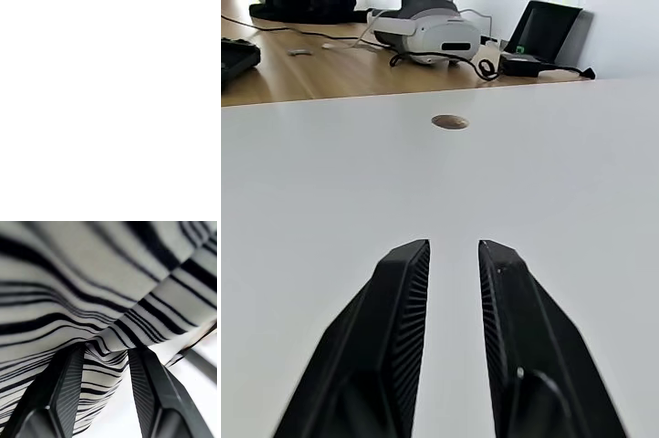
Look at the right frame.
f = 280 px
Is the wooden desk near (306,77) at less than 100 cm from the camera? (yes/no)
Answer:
Yes
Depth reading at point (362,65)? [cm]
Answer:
57.4
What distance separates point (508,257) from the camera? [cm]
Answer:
7.4
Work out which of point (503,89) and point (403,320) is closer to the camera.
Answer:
point (403,320)
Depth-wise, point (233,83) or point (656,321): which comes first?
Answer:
point (656,321)
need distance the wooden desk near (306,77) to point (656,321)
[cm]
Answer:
57.0
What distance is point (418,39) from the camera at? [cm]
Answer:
57.9
